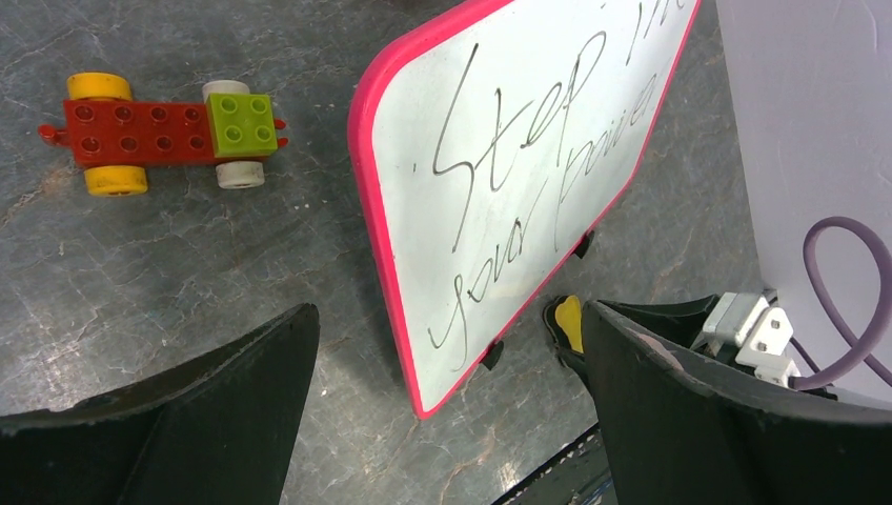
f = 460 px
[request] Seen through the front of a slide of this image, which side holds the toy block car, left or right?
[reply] left
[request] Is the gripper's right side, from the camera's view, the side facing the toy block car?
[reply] no
